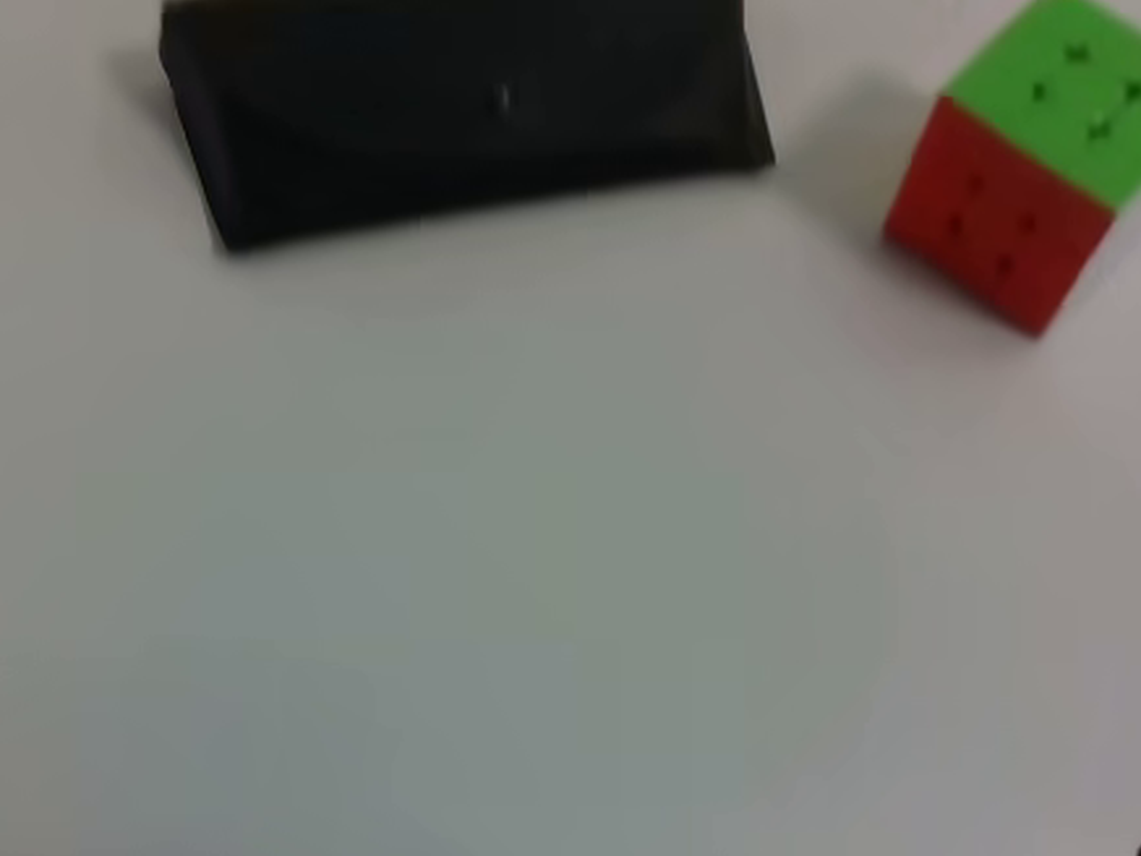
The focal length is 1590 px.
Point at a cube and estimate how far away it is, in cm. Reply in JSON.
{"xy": [1053, 147], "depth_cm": 36.3}
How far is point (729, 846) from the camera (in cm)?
34.4
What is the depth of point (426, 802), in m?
0.347
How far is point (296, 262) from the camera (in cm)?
40.7
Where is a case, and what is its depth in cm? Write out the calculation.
Location: (466, 105)
Endpoints: (184, 127), (746, 38)
Size in the image = √((746 − 184)² + (127 − 38)²) = 569 px
True size ≈ 14.8 cm
Distance from the camera = focal length × true size / size in the image = 1590 × 14.8 / 569 = 41.4 cm
